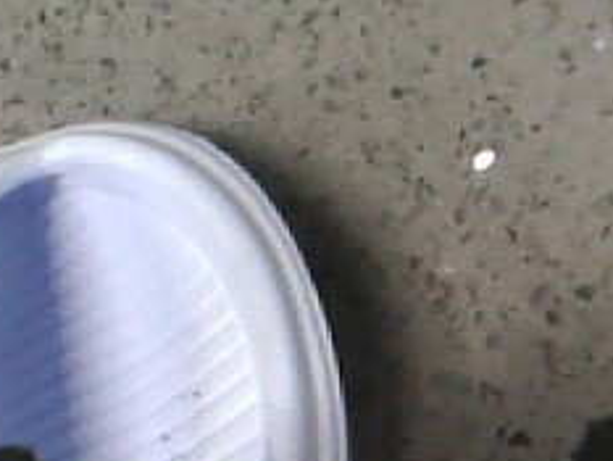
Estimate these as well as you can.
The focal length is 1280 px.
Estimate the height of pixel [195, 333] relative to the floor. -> 20 mm
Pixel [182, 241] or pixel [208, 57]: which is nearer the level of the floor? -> pixel [208, 57]
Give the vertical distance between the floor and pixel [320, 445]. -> 24 mm
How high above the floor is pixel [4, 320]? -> 28 mm
